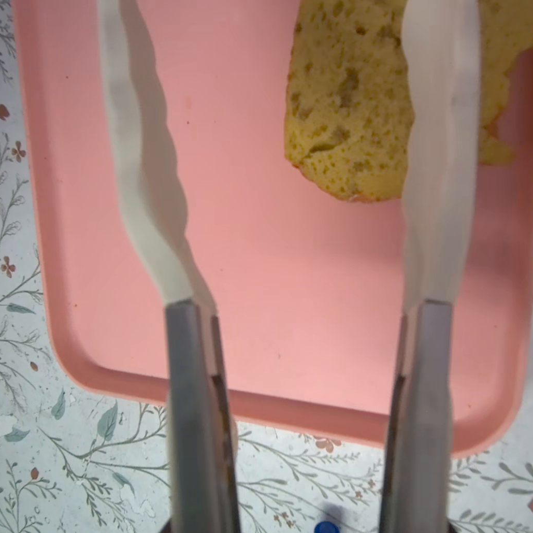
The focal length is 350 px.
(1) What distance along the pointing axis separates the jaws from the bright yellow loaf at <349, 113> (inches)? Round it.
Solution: The gripper's remaining advance to be level with the bright yellow loaf at <349, 113> is 4 inches.
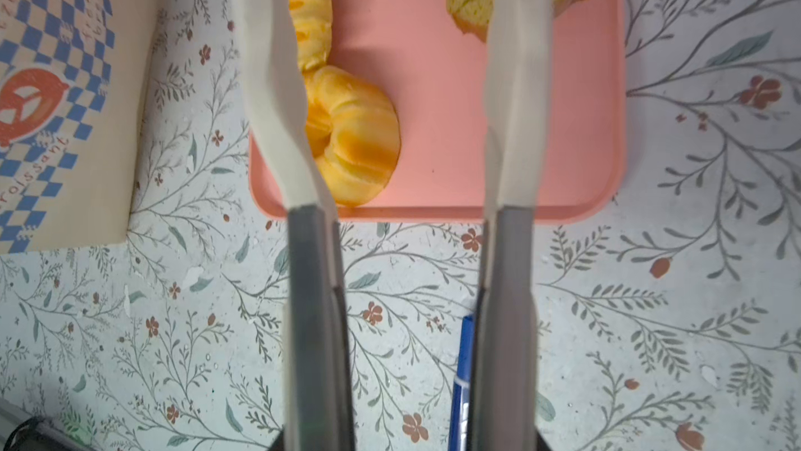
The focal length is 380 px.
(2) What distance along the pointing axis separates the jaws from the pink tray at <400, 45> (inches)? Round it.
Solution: The gripper's remaining advance to be level with the pink tray at <400, 45> is 9 inches.
